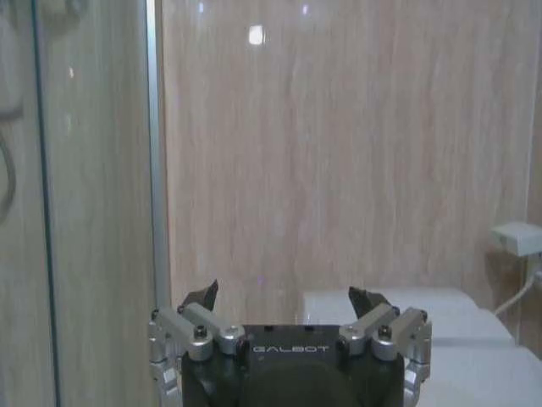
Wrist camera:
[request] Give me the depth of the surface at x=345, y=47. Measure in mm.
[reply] Around 772 mm.
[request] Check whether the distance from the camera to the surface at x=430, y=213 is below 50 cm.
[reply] No.
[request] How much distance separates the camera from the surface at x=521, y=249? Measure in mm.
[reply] It's about 677 mm away.
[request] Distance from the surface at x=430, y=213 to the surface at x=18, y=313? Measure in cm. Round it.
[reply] roughly 123 cm
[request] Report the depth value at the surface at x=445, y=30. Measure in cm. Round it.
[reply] Looks like 77 cm.
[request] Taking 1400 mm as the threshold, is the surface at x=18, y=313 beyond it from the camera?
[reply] No.
